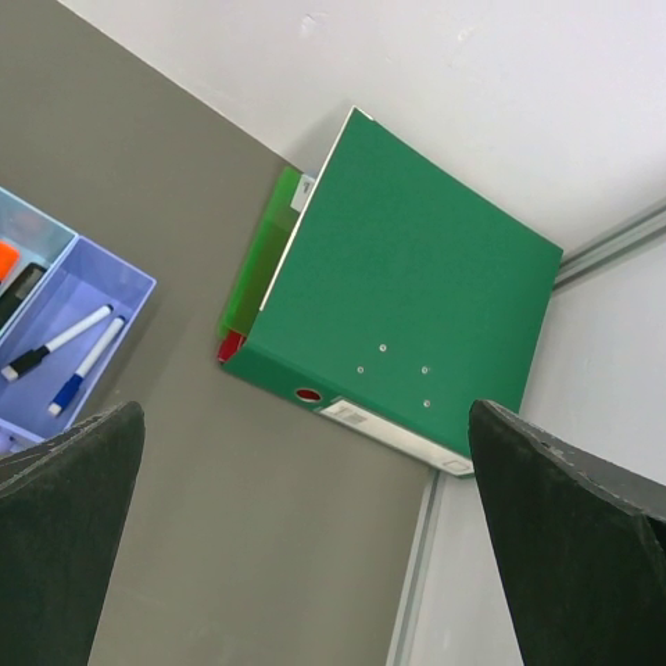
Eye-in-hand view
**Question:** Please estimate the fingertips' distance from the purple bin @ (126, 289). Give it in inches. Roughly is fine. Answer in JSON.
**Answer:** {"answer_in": 16}

